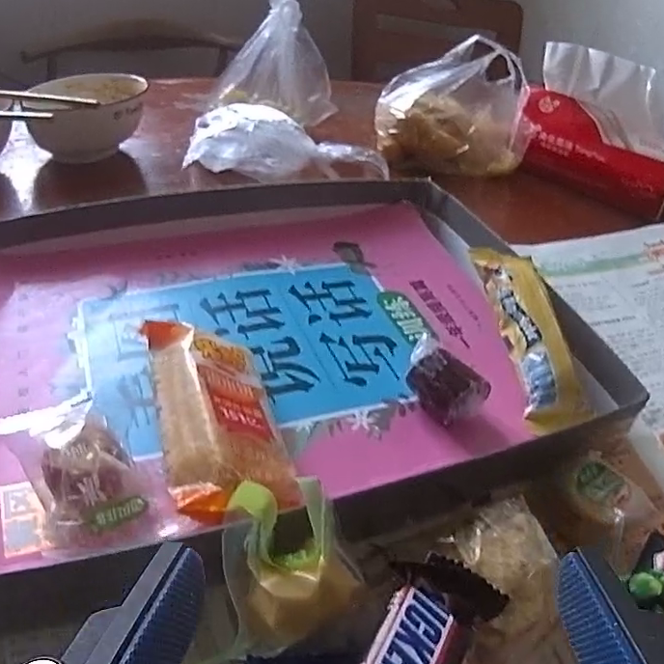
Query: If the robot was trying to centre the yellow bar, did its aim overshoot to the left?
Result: Yes
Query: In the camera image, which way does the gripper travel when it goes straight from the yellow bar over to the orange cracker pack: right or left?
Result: Left
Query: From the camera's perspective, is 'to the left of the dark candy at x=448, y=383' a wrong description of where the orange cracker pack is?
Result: No
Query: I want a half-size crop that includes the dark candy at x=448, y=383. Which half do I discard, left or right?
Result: Left
